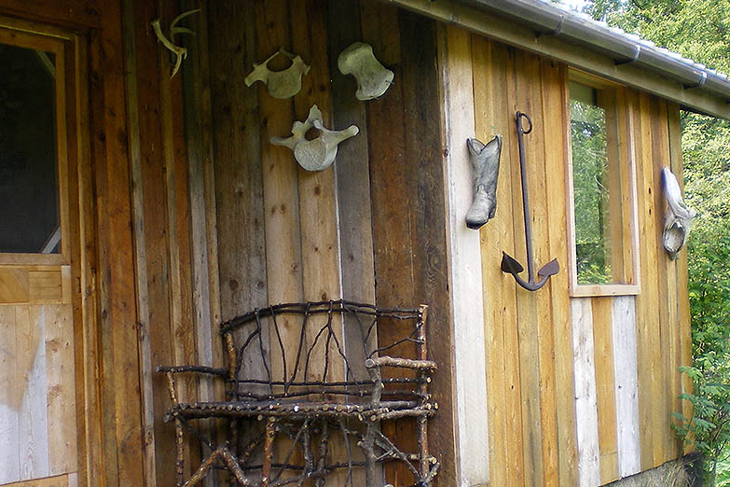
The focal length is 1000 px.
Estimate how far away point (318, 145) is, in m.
4.309
